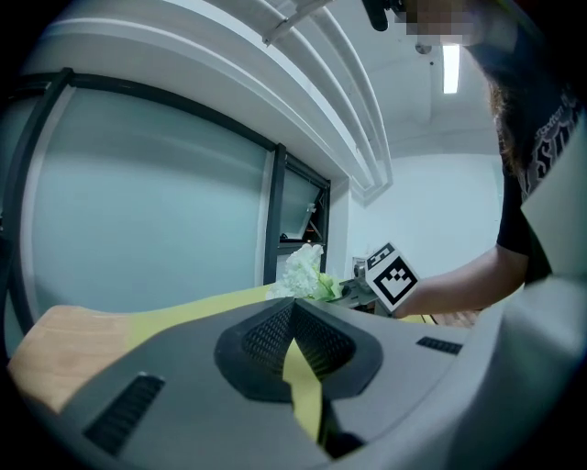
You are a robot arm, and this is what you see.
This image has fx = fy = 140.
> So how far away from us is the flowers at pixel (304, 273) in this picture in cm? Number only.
20.8
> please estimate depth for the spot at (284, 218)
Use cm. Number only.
147.4
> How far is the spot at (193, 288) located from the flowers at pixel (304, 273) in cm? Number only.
85.9
